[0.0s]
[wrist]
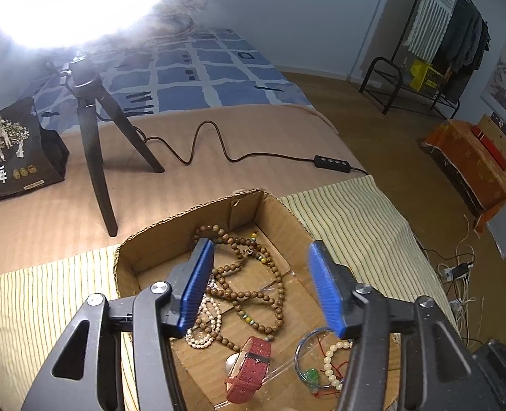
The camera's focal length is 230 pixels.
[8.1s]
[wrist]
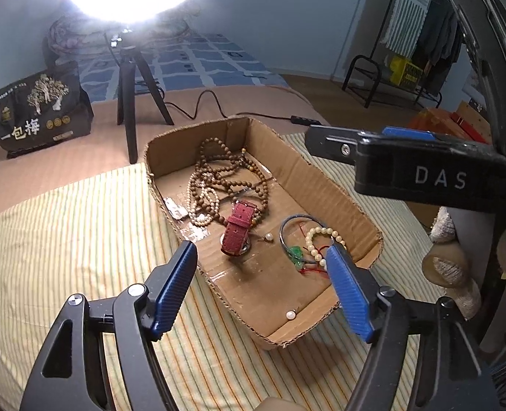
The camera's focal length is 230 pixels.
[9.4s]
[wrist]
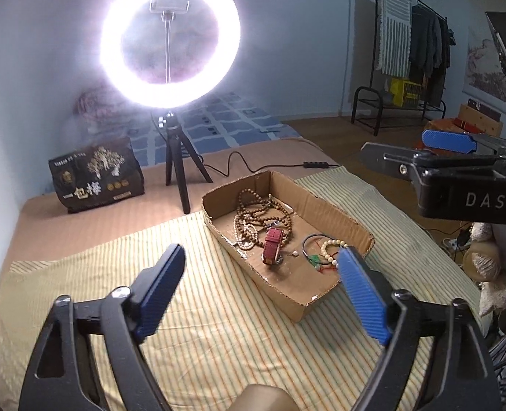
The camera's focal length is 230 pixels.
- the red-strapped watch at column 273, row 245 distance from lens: 12.6 inches
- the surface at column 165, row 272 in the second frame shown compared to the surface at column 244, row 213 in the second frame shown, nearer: the surface at column 165, row 272 in the second frame shown
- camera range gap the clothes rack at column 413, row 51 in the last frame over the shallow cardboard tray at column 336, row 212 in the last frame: 40.4 inches
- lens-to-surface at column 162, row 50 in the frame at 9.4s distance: 12.3 inches
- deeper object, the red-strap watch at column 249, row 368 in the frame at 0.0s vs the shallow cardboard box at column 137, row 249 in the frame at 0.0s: the shallow cardboard box
